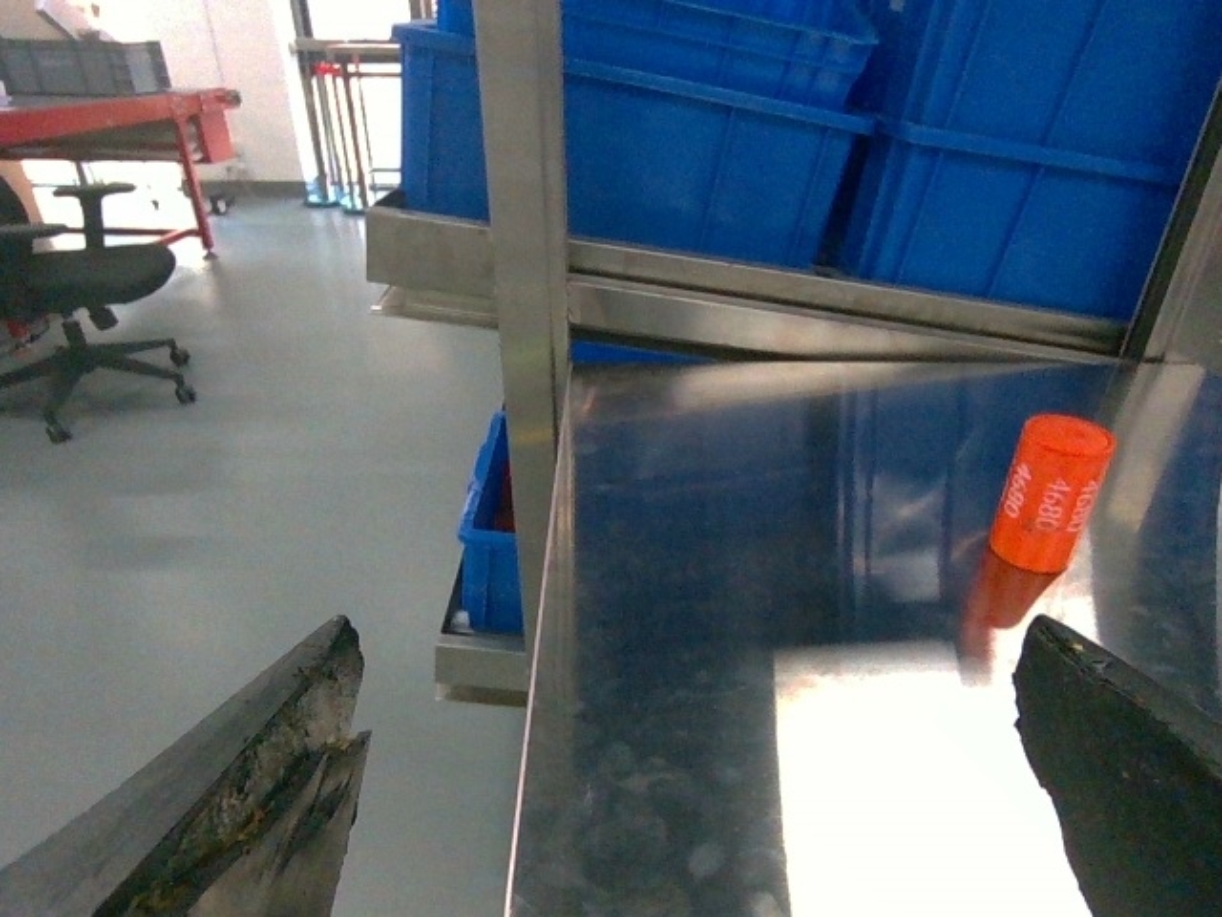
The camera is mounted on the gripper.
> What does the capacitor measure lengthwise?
9.4 cm.
